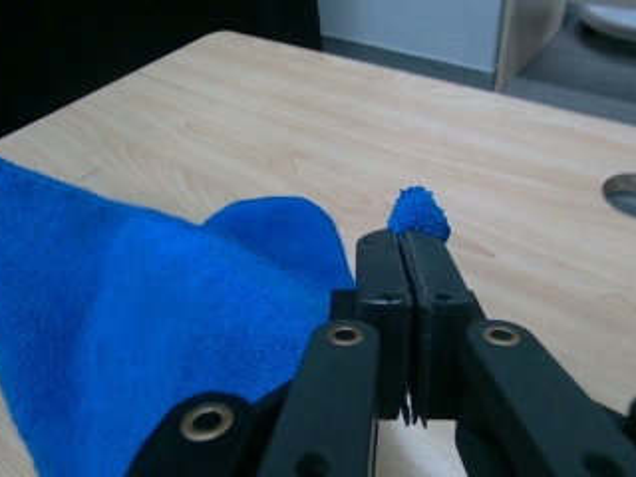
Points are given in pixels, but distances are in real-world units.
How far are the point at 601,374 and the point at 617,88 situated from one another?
1.528 m

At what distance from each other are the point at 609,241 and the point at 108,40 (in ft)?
4.406

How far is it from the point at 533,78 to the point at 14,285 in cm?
167.7

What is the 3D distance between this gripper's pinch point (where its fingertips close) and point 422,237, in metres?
0.011

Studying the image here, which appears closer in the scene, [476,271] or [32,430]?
[32,430]

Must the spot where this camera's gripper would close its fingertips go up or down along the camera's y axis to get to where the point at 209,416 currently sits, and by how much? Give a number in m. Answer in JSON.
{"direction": "down", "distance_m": 0.017}

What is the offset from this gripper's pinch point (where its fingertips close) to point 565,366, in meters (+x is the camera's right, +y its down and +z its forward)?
(0.108, 0.060, 0.099)

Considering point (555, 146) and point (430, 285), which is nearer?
point (430, 285)

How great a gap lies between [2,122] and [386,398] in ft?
4.471

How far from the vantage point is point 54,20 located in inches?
44.32

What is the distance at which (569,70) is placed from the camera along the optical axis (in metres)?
1.461

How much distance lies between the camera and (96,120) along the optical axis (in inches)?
18.78

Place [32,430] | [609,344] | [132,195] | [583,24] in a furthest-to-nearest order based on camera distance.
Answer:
[583,24] > [132,195] > [609,344] > [32,430]

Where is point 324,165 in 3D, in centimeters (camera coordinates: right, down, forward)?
(0.7, -6.0, 35.9)

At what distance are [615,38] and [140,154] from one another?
187.1cm

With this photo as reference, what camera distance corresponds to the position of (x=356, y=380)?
0.060 metres

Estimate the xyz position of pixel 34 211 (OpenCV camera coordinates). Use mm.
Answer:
(-107, -10, 174)

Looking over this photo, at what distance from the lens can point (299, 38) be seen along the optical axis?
1.623 m

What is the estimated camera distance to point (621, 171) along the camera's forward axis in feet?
0.980

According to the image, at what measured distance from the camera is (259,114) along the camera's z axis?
43.3 cm

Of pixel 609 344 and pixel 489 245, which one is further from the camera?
pixel 489 245

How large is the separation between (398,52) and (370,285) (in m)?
1.735

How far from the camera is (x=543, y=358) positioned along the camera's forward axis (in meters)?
0.061

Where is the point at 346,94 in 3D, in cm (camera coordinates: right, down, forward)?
(3.0, -14.6, 43.6)

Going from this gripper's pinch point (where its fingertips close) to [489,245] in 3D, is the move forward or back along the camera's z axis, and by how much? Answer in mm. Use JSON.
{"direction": "forward", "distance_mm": 162}

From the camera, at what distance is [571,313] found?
230 millimetres

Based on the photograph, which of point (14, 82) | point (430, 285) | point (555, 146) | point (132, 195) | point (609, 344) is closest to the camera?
point (430, 285)
